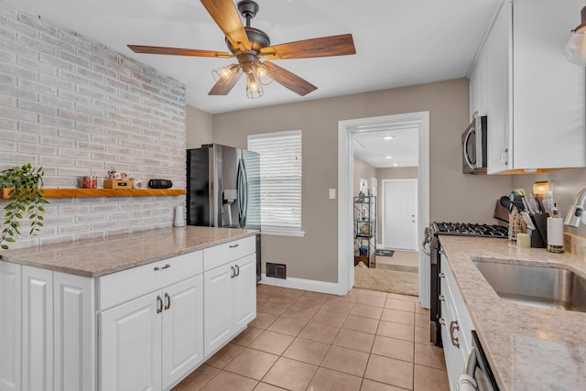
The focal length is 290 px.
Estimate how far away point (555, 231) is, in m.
1.65
